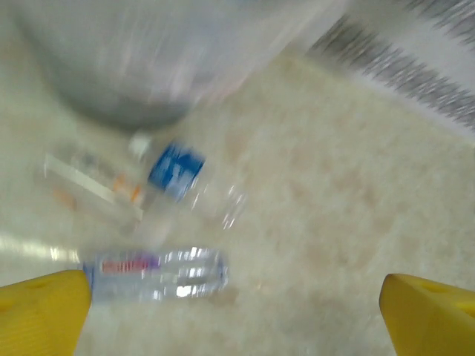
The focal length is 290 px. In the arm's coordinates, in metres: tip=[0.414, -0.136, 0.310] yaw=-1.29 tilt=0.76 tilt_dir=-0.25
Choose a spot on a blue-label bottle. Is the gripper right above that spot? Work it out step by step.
Blue-label bottle: pixel (177, 173)
Where the gripper would land: (127, 247)
Gap right in the image ≈ 0.042 m
Gap up in the image ≈ 0.087 m
Image right, in the arm's axes = (cos(yaw), sin(yaw)) = (cos(-1.29), sin(-1.29)) = (0.277, -0.961)
Image up, in the arm's axes = (-sin(yaw), cos(yaw)) = (0.961, 0.277)
Move = gap right * image right + gap up * image up = 0.042 * (0.277, -0.961) + 0.087 * (0.961, 0.277) = (0.095, -0.016) m
New position = tip + move = (0.414, -0.136) + (0.095, -0.016) = (0.509, -0.152) m
Distance to move = sqrt(0.095^2 + (-0.016)^2) = 0.096 m
Lined up (within 0.02 m)? 0.096 >= 0.02, so no
